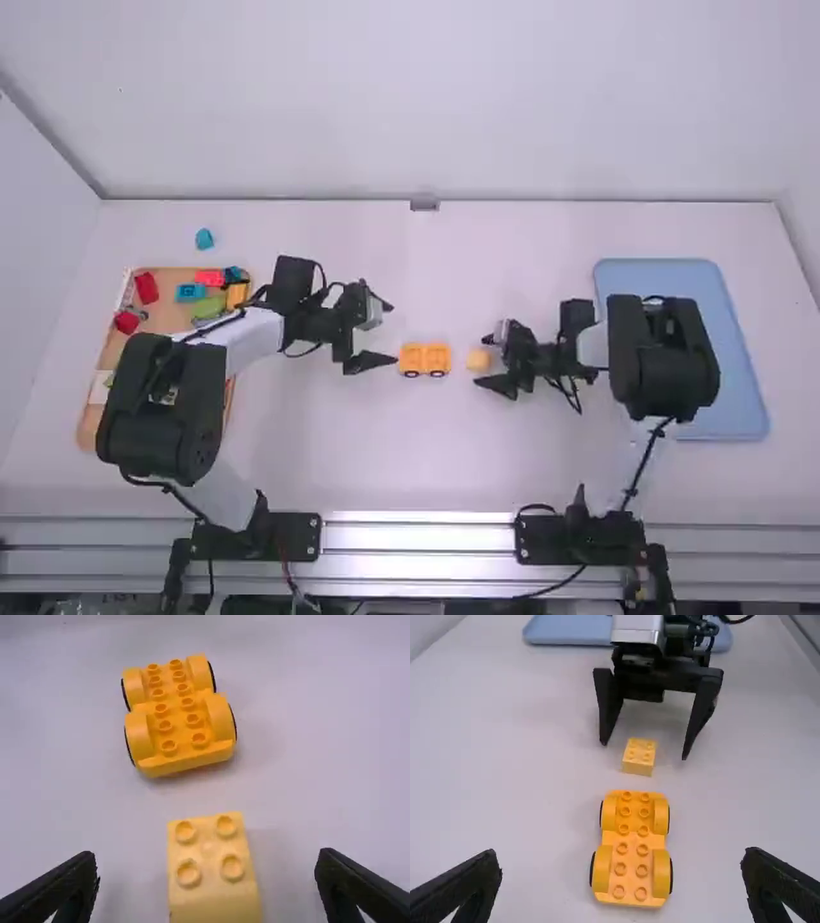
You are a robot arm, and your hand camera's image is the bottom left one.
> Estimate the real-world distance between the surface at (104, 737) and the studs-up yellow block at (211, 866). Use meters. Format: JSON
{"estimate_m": 0.123}
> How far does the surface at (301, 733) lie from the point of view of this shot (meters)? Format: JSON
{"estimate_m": 0.161}
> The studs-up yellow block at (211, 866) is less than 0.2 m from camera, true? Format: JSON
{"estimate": true}
